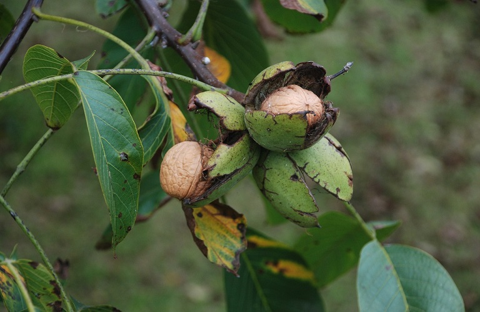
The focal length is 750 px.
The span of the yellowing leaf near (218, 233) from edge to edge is 3.5 cm.
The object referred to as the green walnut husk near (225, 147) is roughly 5.9 cm long.
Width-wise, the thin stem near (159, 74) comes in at 0.3 cm.
